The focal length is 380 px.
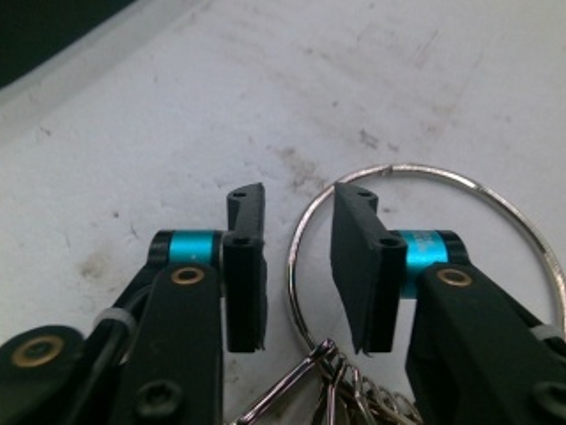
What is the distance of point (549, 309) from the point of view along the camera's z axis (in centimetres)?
12.3

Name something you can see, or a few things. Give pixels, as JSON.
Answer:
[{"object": "metal key ring", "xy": [512, 220]}]

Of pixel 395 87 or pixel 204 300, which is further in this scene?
pixel 395 87

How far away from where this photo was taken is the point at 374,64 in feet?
0.549

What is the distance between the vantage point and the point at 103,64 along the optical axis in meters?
0.154

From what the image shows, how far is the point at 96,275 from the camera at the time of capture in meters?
0.114

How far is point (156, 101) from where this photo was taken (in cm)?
14.7

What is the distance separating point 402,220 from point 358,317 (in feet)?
0.190

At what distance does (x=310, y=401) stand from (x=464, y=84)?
0.465ft

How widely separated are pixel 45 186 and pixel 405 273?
11.8 cm

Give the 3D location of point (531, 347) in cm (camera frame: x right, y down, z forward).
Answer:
(3.4, 1.9, 5.5)

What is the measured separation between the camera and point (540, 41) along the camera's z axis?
185 millimetres

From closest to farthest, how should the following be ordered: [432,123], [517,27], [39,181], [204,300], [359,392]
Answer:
[204,300] → [359,392] → [39,181] → [432,123] → [517,27]

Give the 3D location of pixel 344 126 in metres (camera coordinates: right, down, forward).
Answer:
(0.023, -0.033, 0.150)

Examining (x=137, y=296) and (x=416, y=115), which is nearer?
(x=137, y=296)

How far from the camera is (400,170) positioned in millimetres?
141

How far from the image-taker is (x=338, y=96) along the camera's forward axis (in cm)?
15.7
